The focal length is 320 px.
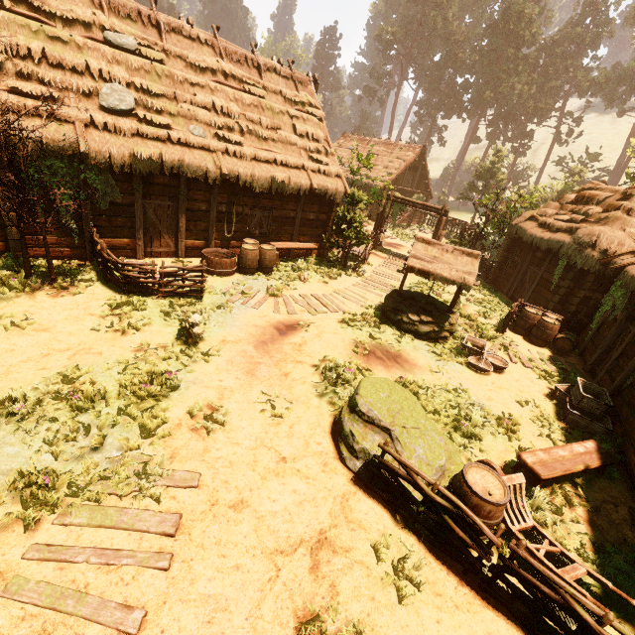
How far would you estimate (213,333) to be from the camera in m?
8.32

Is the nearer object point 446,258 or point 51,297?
point 51,297

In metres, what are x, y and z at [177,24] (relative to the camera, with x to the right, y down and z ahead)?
(-5.14, -10.74, 11.63)

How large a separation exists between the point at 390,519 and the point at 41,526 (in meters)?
4.59

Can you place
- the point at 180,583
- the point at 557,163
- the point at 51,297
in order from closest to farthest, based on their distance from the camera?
the point at 180,583, the point at 51,297, the point at 557,163

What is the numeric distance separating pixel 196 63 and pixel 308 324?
35.1ft

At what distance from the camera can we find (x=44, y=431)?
4.76 m

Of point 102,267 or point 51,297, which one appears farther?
point 102,267

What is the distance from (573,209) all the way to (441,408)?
14274 millimetres

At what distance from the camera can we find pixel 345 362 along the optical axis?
803 centimetres

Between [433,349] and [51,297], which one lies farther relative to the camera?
[433,349]

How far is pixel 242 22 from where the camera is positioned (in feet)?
252

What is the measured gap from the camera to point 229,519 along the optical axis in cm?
452

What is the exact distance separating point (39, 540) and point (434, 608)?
482cm

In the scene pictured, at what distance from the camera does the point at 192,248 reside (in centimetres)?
1234

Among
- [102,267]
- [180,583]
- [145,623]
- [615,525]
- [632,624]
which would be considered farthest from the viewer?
[102,267]

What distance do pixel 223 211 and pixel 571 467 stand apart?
12.7 m

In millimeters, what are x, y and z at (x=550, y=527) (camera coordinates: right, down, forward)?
(3879, 3498, 5293)

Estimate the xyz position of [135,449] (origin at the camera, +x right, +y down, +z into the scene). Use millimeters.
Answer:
(-2860, 2081, 4988)

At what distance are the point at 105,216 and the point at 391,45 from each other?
62.3 m

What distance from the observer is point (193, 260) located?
40.6 feet

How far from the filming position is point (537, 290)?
15.9 m

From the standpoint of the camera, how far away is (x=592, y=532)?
17.4 feet
